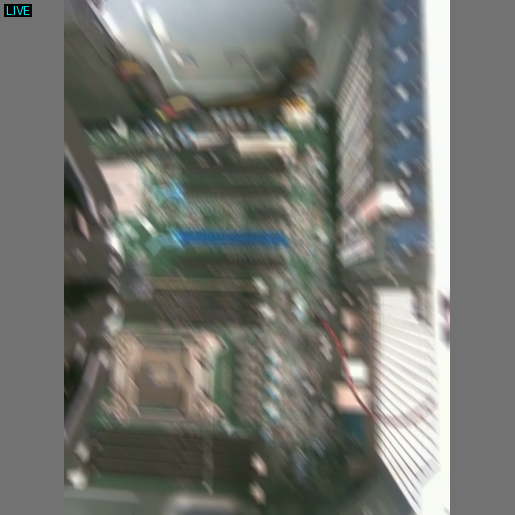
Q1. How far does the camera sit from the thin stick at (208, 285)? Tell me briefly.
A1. Maybe 26.8 centimeters.

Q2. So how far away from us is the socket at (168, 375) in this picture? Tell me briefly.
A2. Roughly 26.3 centimeters.

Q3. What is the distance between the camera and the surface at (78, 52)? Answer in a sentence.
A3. That's 19.1 centimeters.

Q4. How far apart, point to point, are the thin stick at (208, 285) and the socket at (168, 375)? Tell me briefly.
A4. Straight line: 8.2 centimeters.

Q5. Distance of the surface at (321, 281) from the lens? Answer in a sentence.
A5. That's 26.5 centimeters.

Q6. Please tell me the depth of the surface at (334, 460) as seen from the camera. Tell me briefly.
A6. About 25.0 centimeters from the camera.

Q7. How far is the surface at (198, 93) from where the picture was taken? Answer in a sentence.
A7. I'd say 27.0 centimeters.

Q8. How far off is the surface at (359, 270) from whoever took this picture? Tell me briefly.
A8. Depth: 19.9 centimeters.

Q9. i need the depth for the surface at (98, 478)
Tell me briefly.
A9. Roughly 25.7 centimeters from the viewpoint.

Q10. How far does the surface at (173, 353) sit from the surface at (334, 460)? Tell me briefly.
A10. ~15.5 centimeters

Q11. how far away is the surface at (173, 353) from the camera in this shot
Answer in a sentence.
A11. The camera is 26.3 centimeters from the surface at (173, 353).

